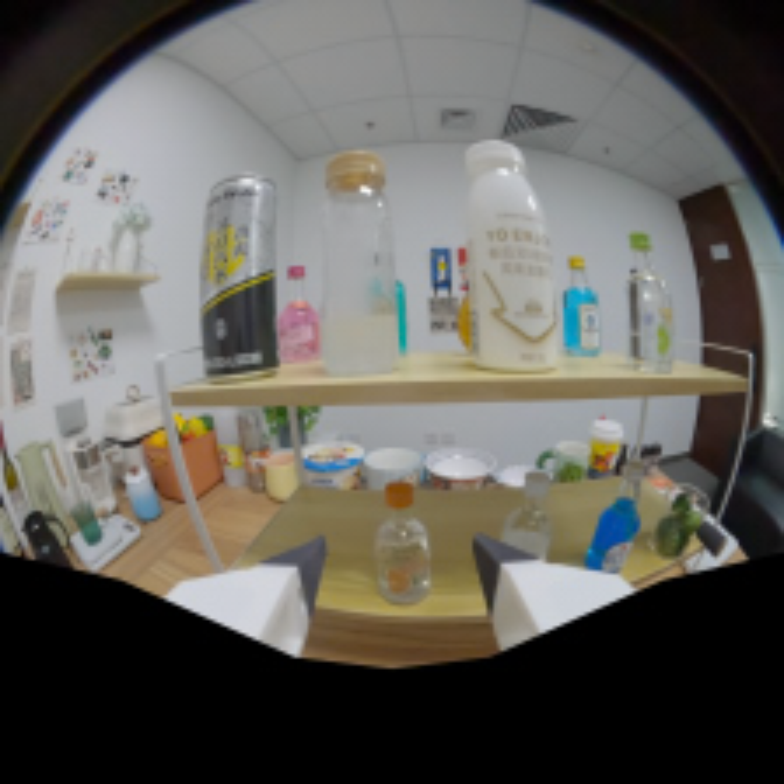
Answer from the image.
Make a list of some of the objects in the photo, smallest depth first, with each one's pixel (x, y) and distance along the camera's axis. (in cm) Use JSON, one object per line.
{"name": "white yogurt bottle", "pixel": [512, 288], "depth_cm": 14.2}
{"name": "black and silver can", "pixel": [239, 239], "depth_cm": 15.6}
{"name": "clear bottle with orange cap", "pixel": [362, 316], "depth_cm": 16.1}
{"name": "blue bottle", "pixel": [617, 526], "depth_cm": 16.7}
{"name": "clear glass bottle", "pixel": [526, 526], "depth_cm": 17.8}
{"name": "clear glass bottle", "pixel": [400, 540], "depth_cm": 18.1}
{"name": "blue bottle", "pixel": [582, 334], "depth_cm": 23.6}
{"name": "pink bottle", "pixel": [299, 337], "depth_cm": 28.0}
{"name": "brown basket", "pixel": [201, 456], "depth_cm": 61.6}
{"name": "white bowl", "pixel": [516, 474], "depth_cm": 61.9}

